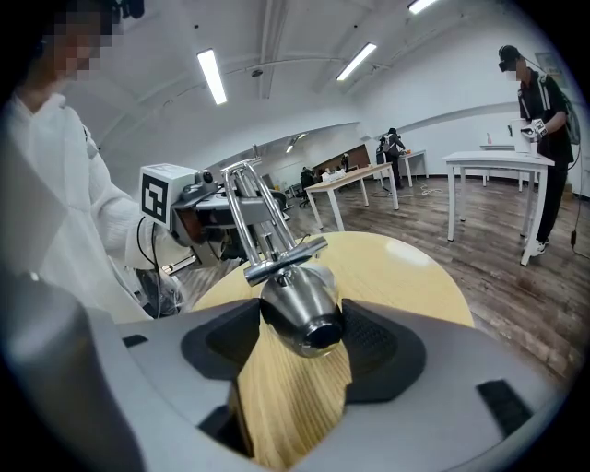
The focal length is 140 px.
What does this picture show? A wide-angle view from a gripper holding a shiny metal object above a round table, in a room with several people and tables.
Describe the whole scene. A gripper with dark pads is closed around a shiny metal object over a round wooden table, while a person in white on the left works with another device bearing a black-and-white square marker. Behind them is a large room with white walls, a wood-look floor and strip lights on the ceiling. Other people are standing near tables farther back.
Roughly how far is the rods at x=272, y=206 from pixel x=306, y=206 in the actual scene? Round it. roughly 488 cm
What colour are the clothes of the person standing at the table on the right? Mostly black
